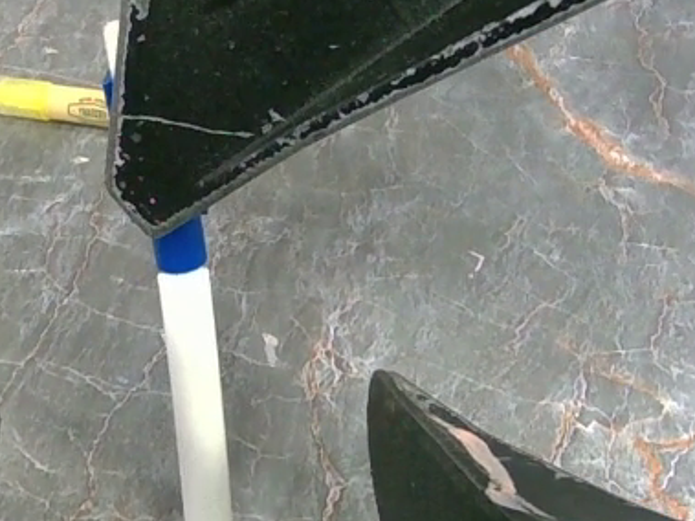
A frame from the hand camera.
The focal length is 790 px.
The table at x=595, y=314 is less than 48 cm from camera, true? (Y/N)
Y
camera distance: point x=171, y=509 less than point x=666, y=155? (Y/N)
Y
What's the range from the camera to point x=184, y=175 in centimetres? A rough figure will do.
around 11 cm
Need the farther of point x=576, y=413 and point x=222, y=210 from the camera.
point x=222, y=210
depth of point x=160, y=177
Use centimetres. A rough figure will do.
around 11 cm
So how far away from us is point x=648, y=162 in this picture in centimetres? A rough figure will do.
around 24 cm
